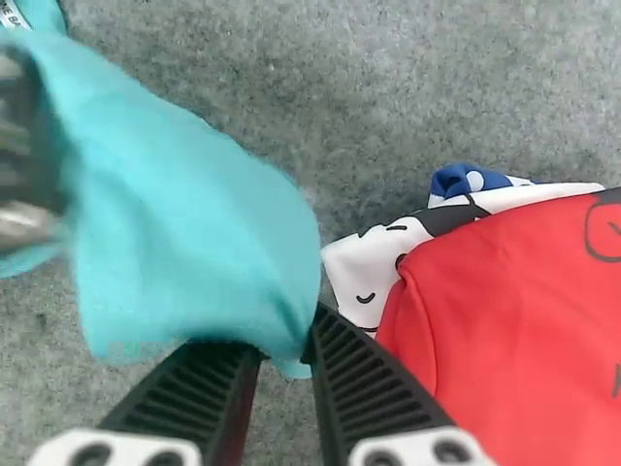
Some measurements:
Compute the depth of the point at (x=183, y=31) in camera coordinates. Report lengths in inches. Approximately 8.8 inches.
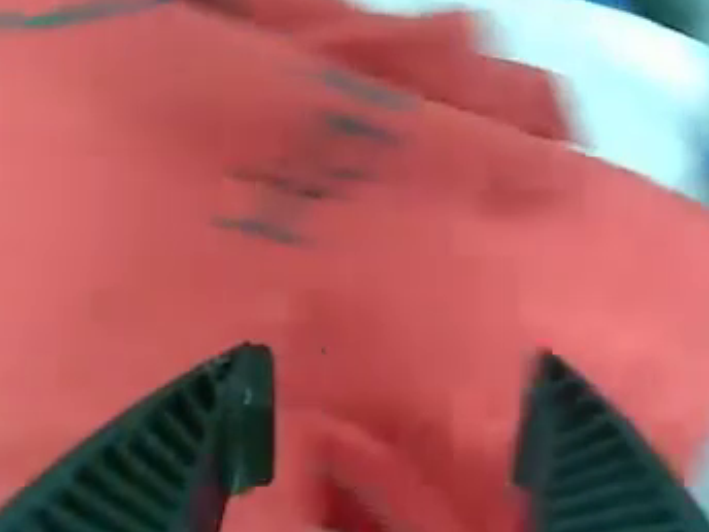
Compute the depth of the red shirt at (x=118, y=246) in camera coordinates. Report lengths in inches. Approximately 6.8 inches.
